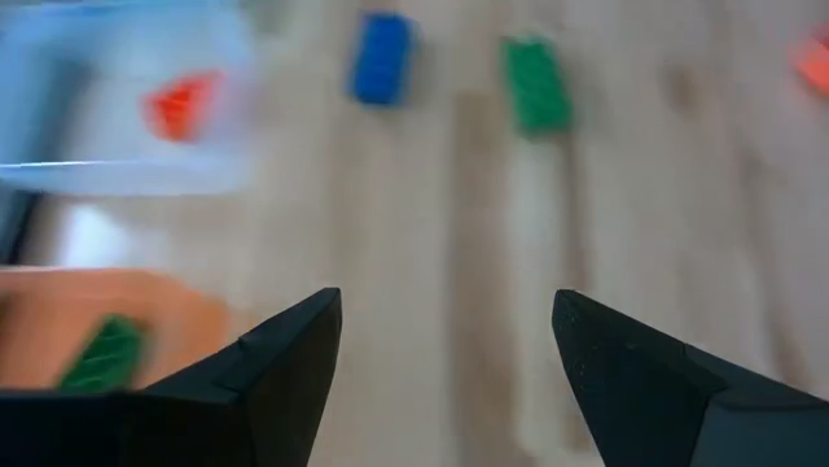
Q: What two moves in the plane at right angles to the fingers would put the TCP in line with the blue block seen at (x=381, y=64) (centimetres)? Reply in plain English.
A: Roughly 3.6 cm left and 6.9 cm up.
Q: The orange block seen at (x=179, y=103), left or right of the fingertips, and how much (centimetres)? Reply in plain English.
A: Maybe 18.7 cm left.
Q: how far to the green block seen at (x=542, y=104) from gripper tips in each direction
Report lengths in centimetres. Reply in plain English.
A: Move the gripper 6.7 cm right, 4.4 cm up and 17.7 cm forward.
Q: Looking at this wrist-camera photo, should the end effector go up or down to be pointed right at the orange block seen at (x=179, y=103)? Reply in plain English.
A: Up from the camera's view.
